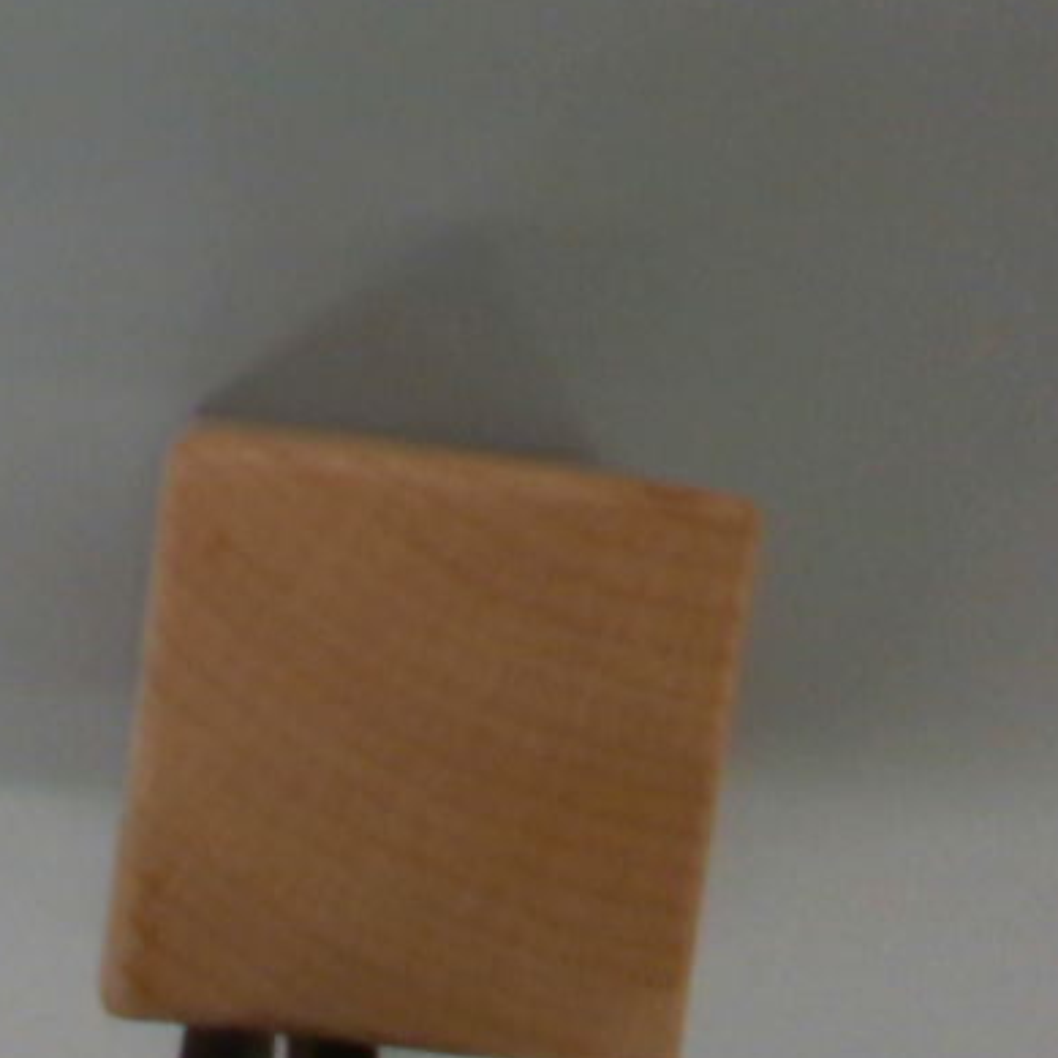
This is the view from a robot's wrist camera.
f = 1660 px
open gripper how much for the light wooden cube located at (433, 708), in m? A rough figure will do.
0.04 metres or so.
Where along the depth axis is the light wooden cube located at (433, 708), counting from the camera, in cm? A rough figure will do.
It's roughly 12 centimetres from the lens.
